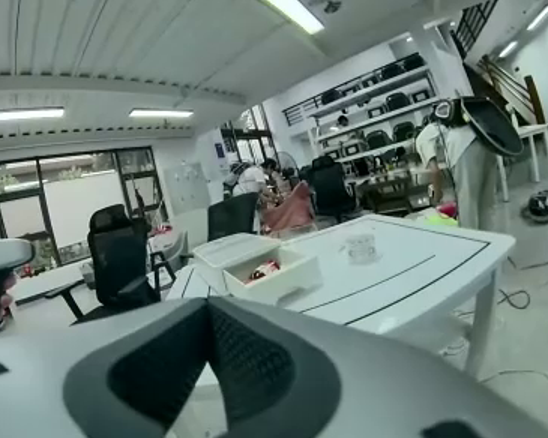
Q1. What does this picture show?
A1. It shows a bright, tilted view of a workspace with a white table holding an open white box, black office chairs, and people working near shelves in the background.

Q2. Which of point (59, 257) and the point at (252, 254) is at the greater distance from the camera?
A2. point (59, 257)

Q3. How far apart are the table at (410, 270) and the point at (252, 254) in real space, point to point? (Unit: m)
A3. 0.35 metres

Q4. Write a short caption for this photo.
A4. A gripper's view of a busy white workshop.

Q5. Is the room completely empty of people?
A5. No, there are people in it.

Q6. What's the range from the camera to the table at (410, 270)? (Unit: m)
A6. 0.48 metres

